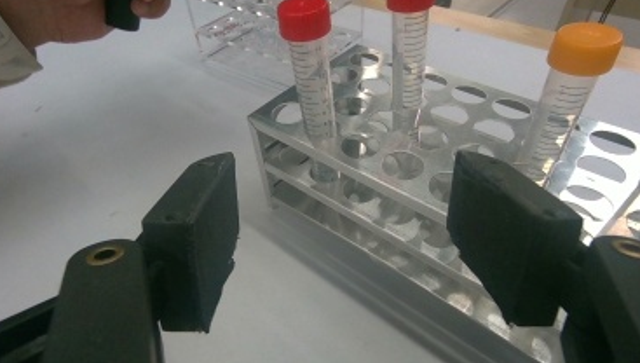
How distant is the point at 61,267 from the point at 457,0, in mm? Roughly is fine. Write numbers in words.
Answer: two thousand five hundred thirty-two millimetres
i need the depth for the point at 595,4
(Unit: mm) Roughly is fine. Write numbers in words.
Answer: one thousand two hundred fifty-six millimetres
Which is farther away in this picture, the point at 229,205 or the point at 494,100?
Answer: the point at 494,100
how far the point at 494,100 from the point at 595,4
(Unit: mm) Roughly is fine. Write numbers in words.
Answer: one thousand four hundred forty-one millimetres
